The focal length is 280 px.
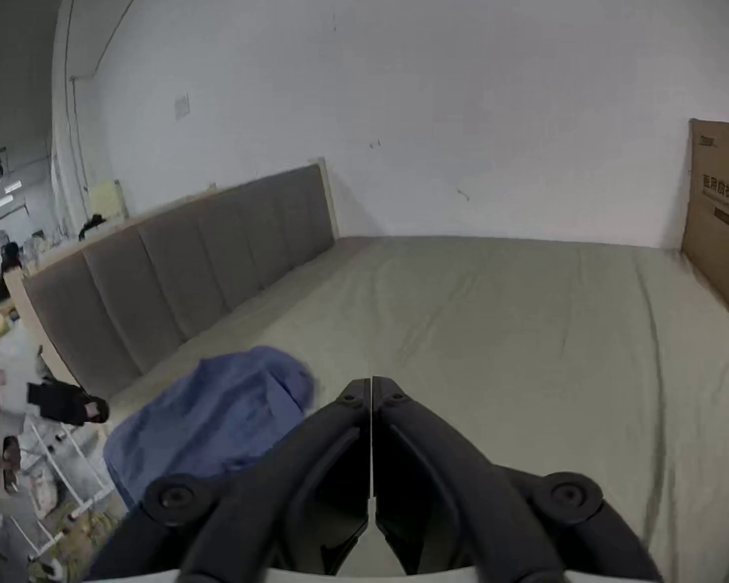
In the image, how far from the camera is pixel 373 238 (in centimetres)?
120.5

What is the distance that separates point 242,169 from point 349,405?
5.474ft

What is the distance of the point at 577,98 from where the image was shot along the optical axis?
590mm

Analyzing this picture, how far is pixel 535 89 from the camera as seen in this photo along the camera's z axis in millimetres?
648

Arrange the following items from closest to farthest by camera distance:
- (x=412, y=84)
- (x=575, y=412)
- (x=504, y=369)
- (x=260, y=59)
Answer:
(x=575, y=412)
(x=504, y=369)
(x=412, y=84)
(x=260, y=59)

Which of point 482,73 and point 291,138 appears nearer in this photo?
point 482,73

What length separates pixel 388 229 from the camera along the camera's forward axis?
3.922ft

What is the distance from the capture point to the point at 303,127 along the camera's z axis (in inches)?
43.97

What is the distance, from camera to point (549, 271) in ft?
2.264

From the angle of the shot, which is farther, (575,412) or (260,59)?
(260,59)

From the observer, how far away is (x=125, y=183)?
2.454 m

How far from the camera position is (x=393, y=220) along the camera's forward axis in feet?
3.812

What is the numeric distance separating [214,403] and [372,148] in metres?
1.026

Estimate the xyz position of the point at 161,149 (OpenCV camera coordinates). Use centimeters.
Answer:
(-171.9, -114.1, 174.8)

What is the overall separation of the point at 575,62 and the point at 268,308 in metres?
1.266

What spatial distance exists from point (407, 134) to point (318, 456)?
3.594ft

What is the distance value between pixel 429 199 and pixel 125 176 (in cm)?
354.7

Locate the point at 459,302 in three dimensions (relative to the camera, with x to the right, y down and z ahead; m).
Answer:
(0.227, 0.029, 0.654)

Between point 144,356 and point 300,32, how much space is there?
137.3 centimetres

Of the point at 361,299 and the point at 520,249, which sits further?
the point at 520,249

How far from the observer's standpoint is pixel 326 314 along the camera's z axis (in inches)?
27.91

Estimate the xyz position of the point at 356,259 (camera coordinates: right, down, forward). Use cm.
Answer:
(-2.9, -11.6, 101.2)

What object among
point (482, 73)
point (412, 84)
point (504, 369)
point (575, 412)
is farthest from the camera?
point (412, 84)
